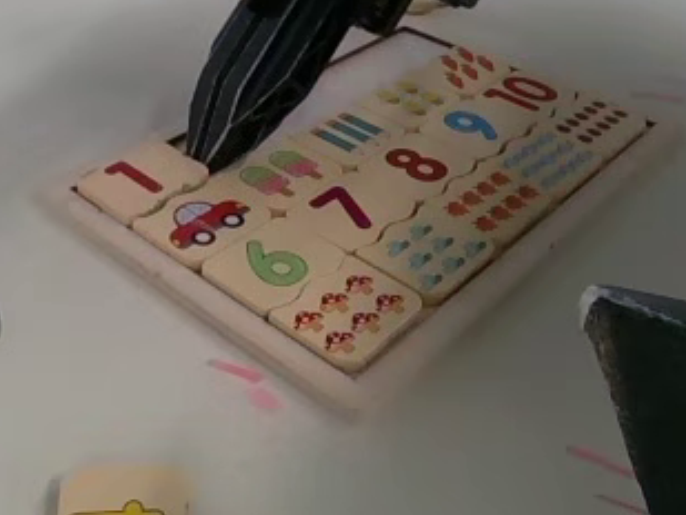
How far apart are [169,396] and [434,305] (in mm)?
83

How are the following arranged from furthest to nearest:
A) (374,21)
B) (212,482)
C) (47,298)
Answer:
(374,21) → (47,298) → (212,482)

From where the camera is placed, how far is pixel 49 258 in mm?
252

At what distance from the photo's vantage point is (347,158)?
30.9 centimetres

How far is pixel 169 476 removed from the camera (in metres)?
0.19

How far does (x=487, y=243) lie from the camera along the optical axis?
0.28 metres

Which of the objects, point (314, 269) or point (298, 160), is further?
point (298, 160)

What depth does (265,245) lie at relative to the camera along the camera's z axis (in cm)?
26.5

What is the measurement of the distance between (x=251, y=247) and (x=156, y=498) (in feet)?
0.31

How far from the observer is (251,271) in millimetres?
253

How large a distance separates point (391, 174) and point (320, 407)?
0.11 m

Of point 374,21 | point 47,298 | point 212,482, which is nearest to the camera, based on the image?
point 212,482

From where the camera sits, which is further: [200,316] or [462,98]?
[462,98]

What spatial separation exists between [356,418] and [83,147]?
0.488 feet

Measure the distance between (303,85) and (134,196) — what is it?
68 mm

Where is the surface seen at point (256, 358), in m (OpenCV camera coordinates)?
(-0.023, 0.026, 0.230)

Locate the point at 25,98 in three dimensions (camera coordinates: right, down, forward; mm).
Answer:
(-123, -62, 329)

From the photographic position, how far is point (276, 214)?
277 millimetres

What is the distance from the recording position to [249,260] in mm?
258

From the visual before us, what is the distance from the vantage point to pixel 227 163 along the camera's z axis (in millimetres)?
293

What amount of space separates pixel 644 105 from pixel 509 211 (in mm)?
119

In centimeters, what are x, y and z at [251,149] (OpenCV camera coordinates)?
(-3.1, -3.8, 30.2)

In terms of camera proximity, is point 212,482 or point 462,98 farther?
point 462,98
